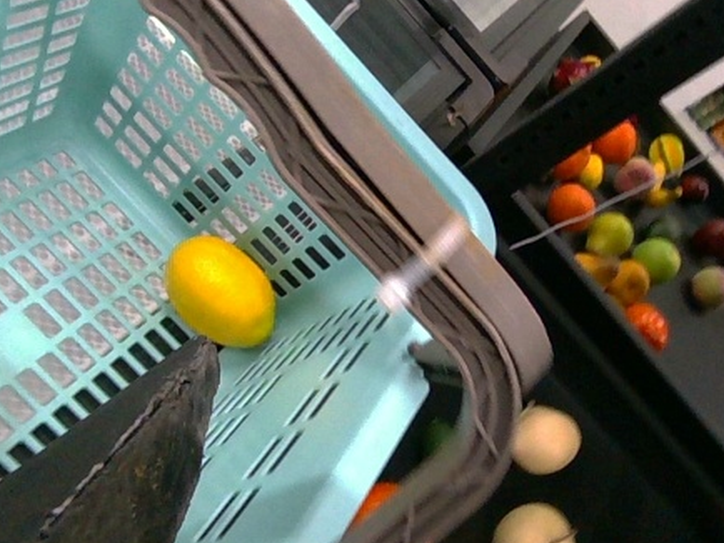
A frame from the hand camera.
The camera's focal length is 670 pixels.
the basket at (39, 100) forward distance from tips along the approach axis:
31.5 cm
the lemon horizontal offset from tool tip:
left by 13.2 cm
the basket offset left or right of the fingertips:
left by 24.5 cm
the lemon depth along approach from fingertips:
25.9 cm
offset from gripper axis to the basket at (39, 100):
left by 24.5 cm and down by 7.0 cm
